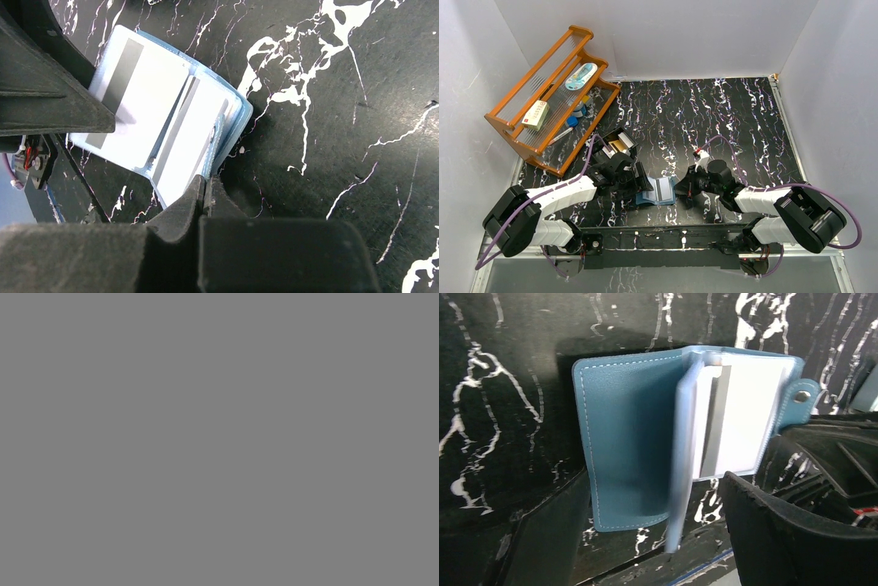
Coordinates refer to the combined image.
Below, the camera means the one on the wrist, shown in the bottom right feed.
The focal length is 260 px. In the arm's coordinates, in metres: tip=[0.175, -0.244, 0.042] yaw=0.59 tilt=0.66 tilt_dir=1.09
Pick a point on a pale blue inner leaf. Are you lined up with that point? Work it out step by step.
Pale blue inner leaf: pixel (682, 457)
Going straight down, the gripper lands at: (654, 473)
Error right in the image ≈ 0.008 m
Error up in the image ≈ 0.017 m
Image right, in the arm's axes = (cos(yaw), sin(yaw)) = (cos(0.59), sin(0.59)) = (0.831, 0.556)
Image up, in the arm's axes = (-sin(yaw), cos(yaw)) = (-0.556, 0.831)
Move = error right * image right + error up * image up = 0.008 * (0.831, 0.556) + 0.017 * (-0.556, 0.831) = (-0.003, 0.019) m
Goal = tip + move = (0.175, -0.244) + (-0.003, 0.019) = (0.172, -0.225) m
Distance to move = sqrt((-0.003)^2 + 0.019^2) = 0.019 m
Lined up (within 0.02 m)? 0.019 < 0.02, so yes
